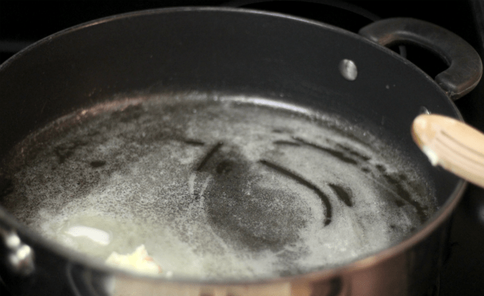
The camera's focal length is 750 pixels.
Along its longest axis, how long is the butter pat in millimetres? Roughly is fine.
Roughly 30 mm
